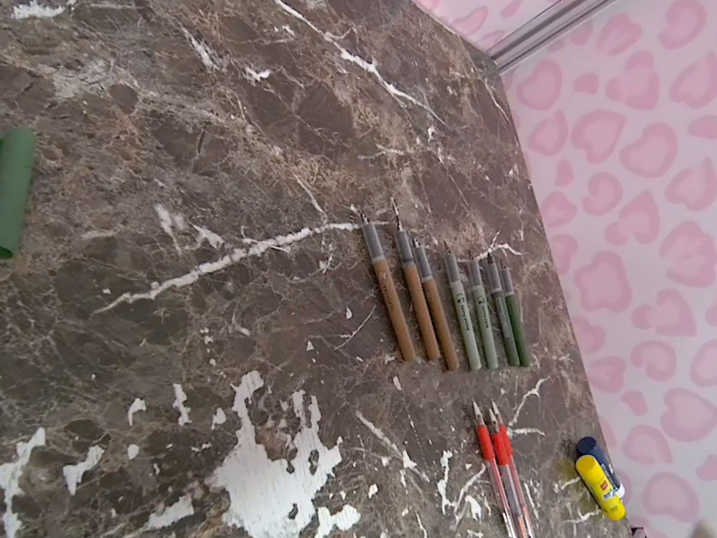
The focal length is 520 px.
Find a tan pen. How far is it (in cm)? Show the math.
Pixel: (370, 230)
Edge pixels: (366, 219), (409, 360)
Size in the image = √((409 − 366)² + (360 − 219)²) = 147 px
Real size ≈ 11.4 cm
Distance from the camera = focal length × real size / size in the image = 520 × 11.4 / 147 = 40.3 cm
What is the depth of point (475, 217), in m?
0.611
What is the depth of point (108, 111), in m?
0.282
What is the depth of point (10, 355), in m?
0.219
